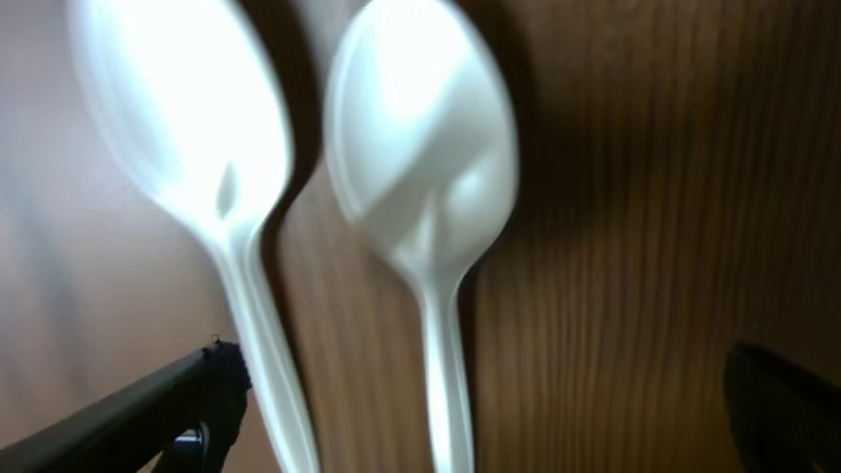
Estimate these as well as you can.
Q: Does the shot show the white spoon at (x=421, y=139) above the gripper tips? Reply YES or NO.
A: YES.
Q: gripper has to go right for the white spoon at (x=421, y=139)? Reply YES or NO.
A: NO
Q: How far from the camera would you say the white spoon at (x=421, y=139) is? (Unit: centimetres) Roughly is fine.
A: In this image, the depth of the white spoon at (x=421, y=139) is roughly 11 centimetres.
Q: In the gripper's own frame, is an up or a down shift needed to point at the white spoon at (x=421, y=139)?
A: In the gripper frame, pointing straight at the white spoon at (x=421, y=139) requires the gripper to move up.
